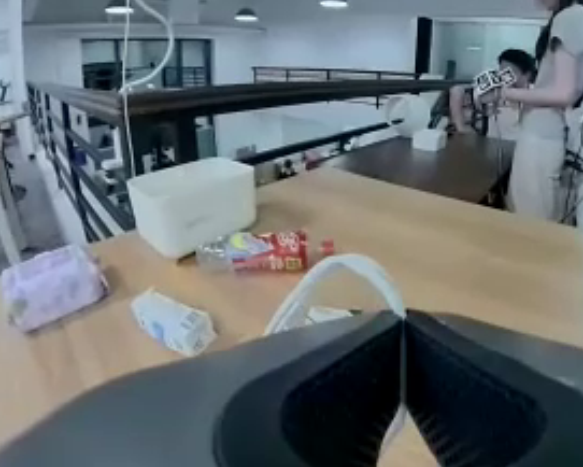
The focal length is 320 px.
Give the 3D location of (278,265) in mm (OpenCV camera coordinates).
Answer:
(-21, 51, 535)

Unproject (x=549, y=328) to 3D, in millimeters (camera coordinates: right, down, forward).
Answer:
(330, 150, 352)

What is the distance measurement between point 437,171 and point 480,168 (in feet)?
0.559

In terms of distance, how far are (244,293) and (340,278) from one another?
5.88 inches

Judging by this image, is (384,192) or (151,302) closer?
(151,302)

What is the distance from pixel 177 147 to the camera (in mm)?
886

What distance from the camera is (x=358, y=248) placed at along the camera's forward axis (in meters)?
0.602

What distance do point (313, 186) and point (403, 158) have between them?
17.50 inches

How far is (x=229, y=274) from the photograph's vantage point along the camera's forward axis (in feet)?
1.838

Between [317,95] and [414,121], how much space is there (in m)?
0.473

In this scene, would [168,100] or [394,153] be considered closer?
[168,100]

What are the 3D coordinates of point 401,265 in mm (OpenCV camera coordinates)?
(182, 60, 540)

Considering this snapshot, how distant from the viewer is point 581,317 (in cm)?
34.7

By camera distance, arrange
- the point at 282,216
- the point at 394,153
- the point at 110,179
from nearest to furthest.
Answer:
the point at 282,216, the point at 110,179, the point at 394,153

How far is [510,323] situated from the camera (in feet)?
1.242

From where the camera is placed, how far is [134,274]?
0.572 m

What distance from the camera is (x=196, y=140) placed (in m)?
0.915

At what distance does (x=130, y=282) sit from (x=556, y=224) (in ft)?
2.761

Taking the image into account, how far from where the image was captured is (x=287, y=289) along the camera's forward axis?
1.691 ft

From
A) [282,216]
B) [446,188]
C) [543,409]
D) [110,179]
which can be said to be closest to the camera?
[543,409]

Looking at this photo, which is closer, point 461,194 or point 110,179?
point 461,194

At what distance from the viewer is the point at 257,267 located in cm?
54.5

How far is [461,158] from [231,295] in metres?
1.011
